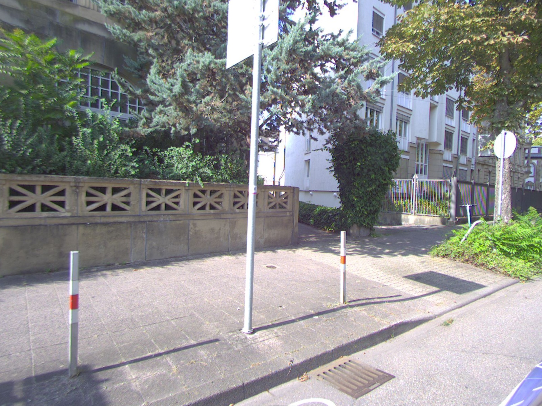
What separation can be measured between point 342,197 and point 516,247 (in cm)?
465

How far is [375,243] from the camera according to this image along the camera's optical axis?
29.7 ft

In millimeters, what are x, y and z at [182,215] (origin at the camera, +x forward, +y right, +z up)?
(6298, -1641, -213)

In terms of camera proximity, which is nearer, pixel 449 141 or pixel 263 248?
pixel 263 248

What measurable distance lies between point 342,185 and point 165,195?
5762 millimetres

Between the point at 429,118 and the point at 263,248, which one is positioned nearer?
the point at 263,248

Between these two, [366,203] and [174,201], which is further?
[366,203]

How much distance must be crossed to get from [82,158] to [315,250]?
4904mm

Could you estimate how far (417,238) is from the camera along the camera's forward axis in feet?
33.6

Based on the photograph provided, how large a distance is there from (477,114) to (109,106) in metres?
8.90

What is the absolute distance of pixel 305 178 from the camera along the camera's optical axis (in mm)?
28017

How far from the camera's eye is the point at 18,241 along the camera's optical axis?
15.4 ft

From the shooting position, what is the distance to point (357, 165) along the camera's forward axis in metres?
9.54

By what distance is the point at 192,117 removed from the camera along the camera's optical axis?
6.11m

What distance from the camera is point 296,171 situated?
3013 centimetres

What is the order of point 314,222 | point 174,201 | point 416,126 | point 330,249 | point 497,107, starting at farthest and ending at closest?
point 416,126, point 314,222, point 497,107, point 330,249, point 174,201

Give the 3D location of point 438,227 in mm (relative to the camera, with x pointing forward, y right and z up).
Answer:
(13241, 6671, -953)

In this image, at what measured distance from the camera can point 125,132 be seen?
22.5 ft

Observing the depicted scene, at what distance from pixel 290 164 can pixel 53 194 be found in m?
27.8

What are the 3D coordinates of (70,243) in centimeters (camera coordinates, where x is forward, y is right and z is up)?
(514, -302, -59)

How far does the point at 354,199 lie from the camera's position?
977cm

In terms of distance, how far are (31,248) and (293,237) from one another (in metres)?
5.21

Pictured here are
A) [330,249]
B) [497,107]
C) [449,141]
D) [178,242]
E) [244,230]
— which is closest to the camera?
[178,242]
